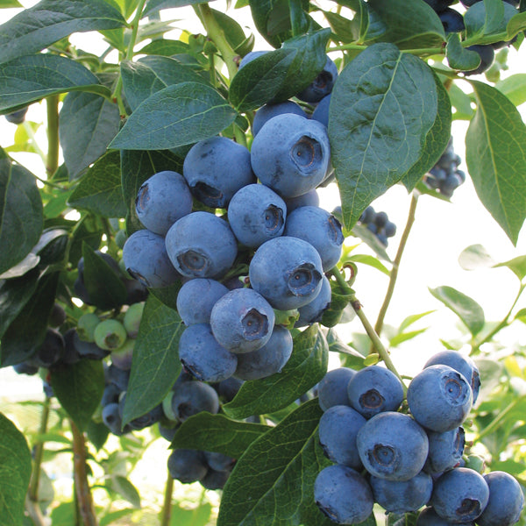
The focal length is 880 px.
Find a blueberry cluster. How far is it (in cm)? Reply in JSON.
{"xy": [241, 240], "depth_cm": 19.1}
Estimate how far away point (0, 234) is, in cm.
25.8
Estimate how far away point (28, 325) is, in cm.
30.3
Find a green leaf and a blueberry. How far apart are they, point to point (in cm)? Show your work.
Green leaf: at (378, 123), depth ~ 20.3 cm
Blueberry: at (291, 154), depth ~ 19.1 cm
Gap across the image ~ 2.2 cm
Depth gap = 20.3 - 19.1 = 1.2 cm
Straight-line distance = sqrt(gap across the image**2 + depth gap**2) = sqrt(2.2**2 + 1.2**2) = 2.5 cm
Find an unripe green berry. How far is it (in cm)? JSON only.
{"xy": [133, 319], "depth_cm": 30.4}
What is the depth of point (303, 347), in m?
0.235
